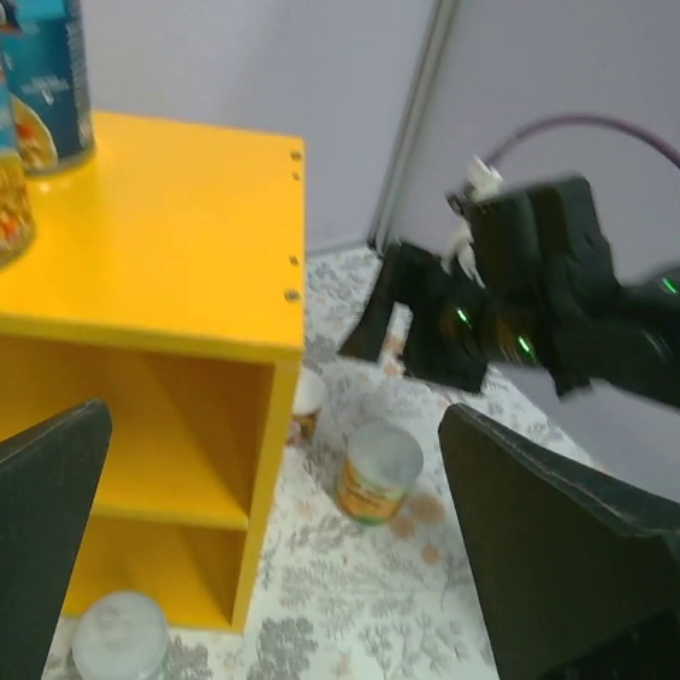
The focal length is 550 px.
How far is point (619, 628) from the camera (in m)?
0.072
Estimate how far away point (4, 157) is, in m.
0.242
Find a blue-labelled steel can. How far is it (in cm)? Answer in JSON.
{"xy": [41, 31], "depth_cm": 28.5}
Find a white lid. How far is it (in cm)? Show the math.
Pixel: (119, 643)
Edges: (75, 636), (167, 636)
Size in the image = 167 - 75 = 92 px
True size ≈ 6.7 cm
Depth = focal length · true size / size in the image = 550 · 6.7 / 92 = 40.1 cm
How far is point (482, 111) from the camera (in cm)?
77.1
